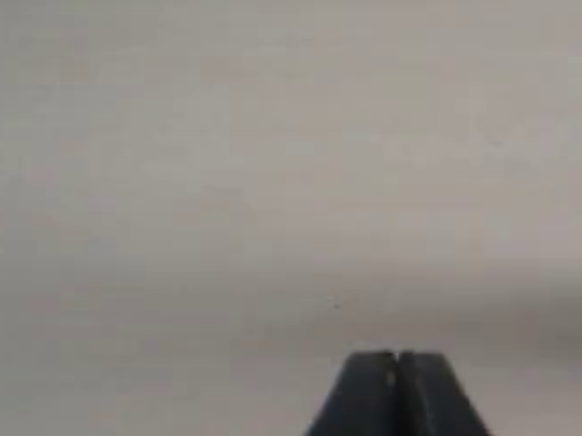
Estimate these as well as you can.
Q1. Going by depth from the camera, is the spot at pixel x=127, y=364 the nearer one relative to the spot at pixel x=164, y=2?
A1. Yes.

